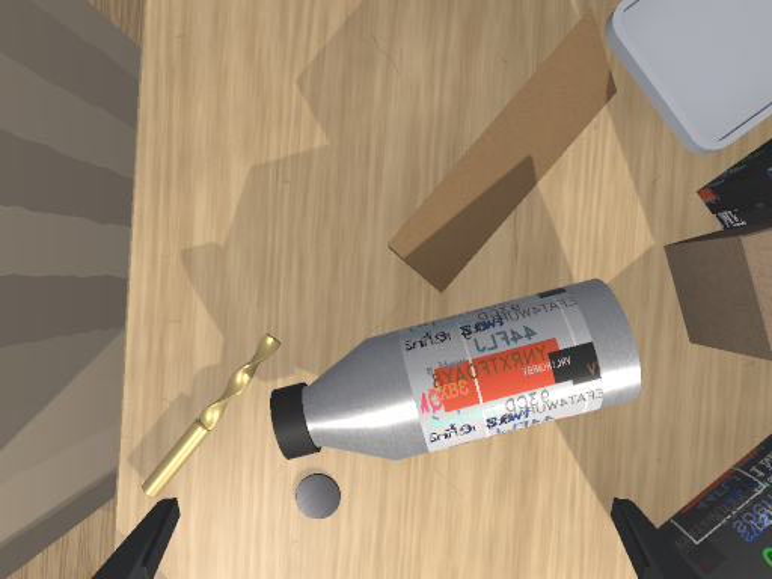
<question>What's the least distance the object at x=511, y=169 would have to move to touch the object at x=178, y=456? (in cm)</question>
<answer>7</answer>
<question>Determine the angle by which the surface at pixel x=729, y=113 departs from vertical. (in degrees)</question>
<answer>90</answer>
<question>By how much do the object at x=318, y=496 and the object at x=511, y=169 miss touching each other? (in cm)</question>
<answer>10</answer>
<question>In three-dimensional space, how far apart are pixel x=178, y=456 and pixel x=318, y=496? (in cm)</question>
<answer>7</answer>
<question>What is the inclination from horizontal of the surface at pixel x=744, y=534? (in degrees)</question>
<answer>54</answer>
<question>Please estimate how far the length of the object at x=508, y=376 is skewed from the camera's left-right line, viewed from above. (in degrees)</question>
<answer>15</answer>
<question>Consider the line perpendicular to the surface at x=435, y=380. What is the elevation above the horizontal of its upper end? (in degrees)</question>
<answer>76</answer>
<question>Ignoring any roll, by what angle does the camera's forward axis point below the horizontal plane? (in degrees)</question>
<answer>88</answer>
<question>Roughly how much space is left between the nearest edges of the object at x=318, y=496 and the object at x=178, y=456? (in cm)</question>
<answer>5</answer>
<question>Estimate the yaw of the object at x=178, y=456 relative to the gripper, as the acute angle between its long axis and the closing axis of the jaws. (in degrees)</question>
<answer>50</answer>
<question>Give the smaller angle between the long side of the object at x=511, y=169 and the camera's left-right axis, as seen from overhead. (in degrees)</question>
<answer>49</answer>
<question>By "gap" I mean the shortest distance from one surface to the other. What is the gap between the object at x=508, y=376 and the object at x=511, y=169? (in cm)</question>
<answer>2</answer>
